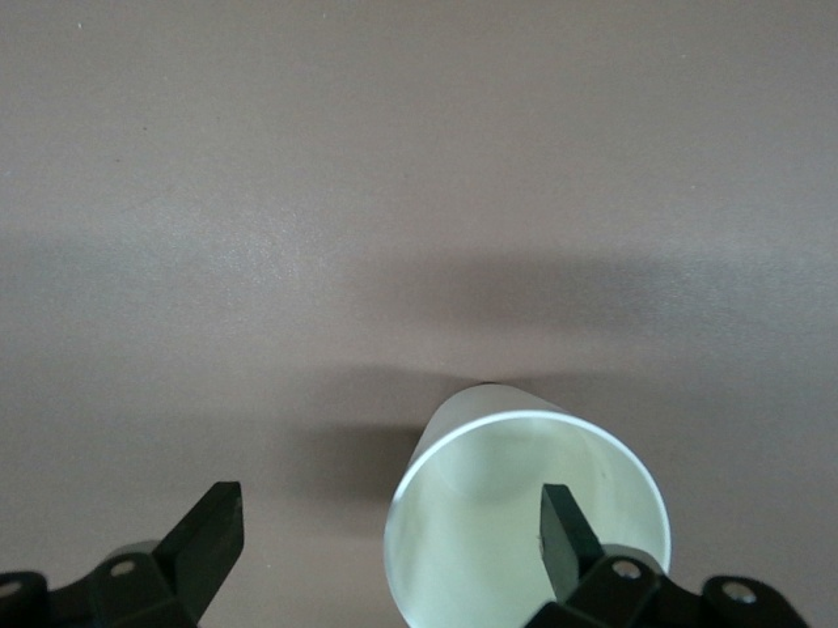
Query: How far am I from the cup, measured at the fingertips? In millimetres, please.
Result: The gap is 41 mm.
